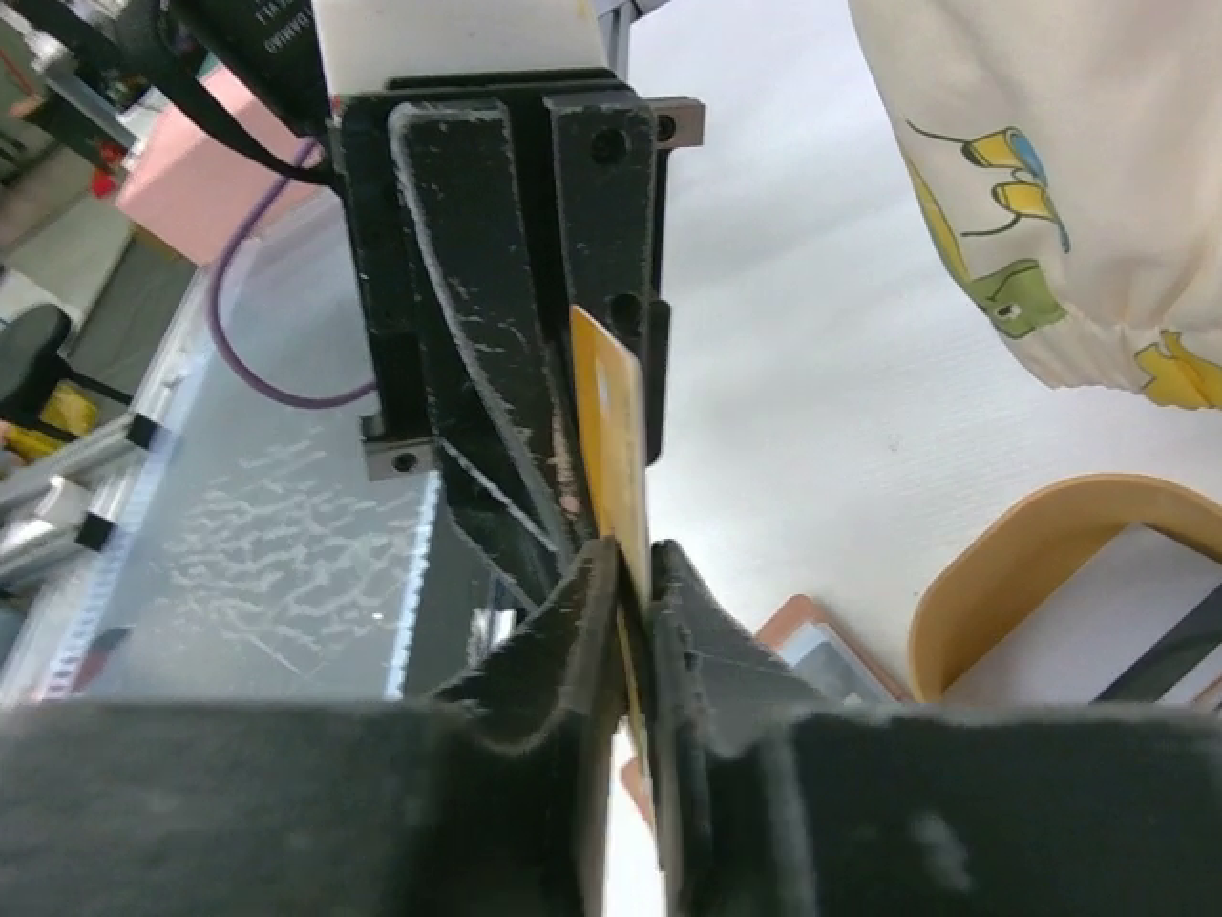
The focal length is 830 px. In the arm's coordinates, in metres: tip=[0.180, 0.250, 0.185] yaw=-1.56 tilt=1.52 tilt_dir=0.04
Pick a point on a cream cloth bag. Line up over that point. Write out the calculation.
Cream cloth bag: pixel (1159, 157)
Where the gripper would land: (899, 784)
Gap right in the picture ≈ 0.102 m
Gap up in the picture ≈ 0.046 m
Picture right, in the arm's axes = (cos(yaw), sin(yaw)) = (cos(-1.56), sin(-1.56)) = (0.011, -1.000)
Picture up, in the arm's axes = (-sin(yaw), cos(yaw)) = (1.000, 0.011)
Move = gap right * picture right + gap up * picture up = 0.102 * (0.011, -1.000) + 0.046 * (1.000, 0.011) = (0.047, -0.101) m
New position = tip + move = (0.180, 0.250) + (0.047, -0.101) = (0.227, 0.149) m
Length of the move = sqrt(0.047^2 + (-0.101)^2) = 0.111 m
Lined up to begin with (within 0.02 m)? 0.111 >= 0.02, so no
